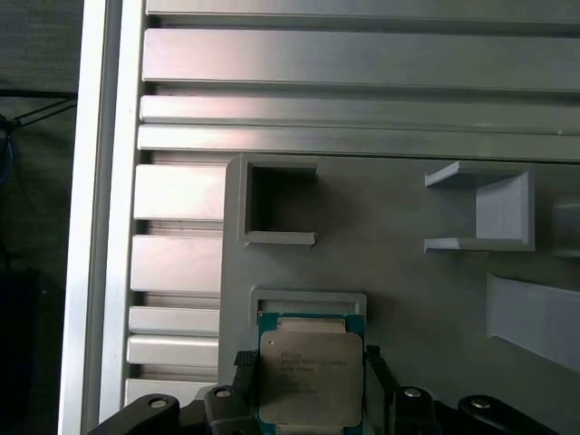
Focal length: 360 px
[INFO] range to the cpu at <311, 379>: 0.14 m
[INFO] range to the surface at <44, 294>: 1.06 m
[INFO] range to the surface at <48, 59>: 1.11 m
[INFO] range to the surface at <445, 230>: 0.19 m
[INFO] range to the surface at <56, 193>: 1.09 m
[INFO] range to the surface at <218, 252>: 0.20 m
